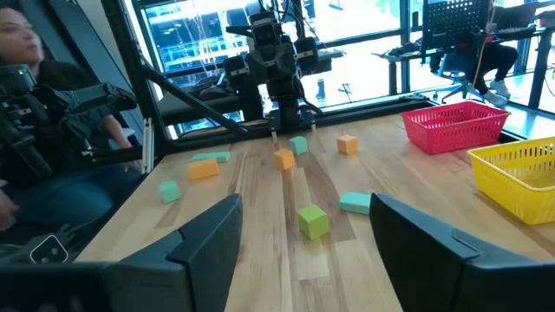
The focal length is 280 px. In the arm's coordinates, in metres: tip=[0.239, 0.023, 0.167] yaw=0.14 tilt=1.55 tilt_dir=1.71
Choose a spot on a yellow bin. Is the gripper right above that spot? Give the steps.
Yellow bin: pixel (513, 165)
Spot straight below the gripper: below the picture
Offset right in the picture ≈ 0.295 m
Offset up in the picture ≈ 0.267 m
Picture right, in the arm's axes = (cos(yaw), sin(yaw)) = (cos(0.14), sin(0.14)) = (0.990, 0.140)
Picture up, in the arm's axes = (-sin(yaw), cos(yaw)) = (-0.140, 0.990)
Move = offset right × picture right + offset up × picture up = 0.295 × (0.990, 0.140) + 0.267 × (-0.140, 0.990) = (0.255, 0.306) m
Target = tip + move = (0.239, 0.023) + (0.255, 0.306) = (0.494, 0.329) m
Distance to move = √(0.255² + 0.306²) = 0.398 m
Lined up (within 0.02 m)? 0.398 ≥ 0.02, so no
